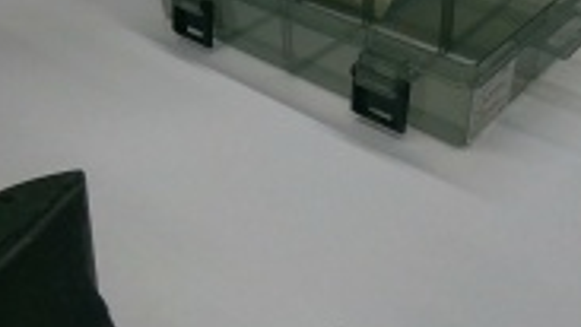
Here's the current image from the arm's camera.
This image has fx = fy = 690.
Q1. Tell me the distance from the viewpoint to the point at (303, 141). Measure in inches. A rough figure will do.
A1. ~12 in.

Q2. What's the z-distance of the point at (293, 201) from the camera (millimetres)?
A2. ~266 mm.

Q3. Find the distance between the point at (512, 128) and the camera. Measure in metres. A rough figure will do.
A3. ~0.29 m.

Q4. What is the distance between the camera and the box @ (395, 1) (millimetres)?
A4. ~347 mm.

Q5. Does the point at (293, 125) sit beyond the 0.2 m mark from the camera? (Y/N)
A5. Y.

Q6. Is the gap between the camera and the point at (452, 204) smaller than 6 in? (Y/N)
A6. N.

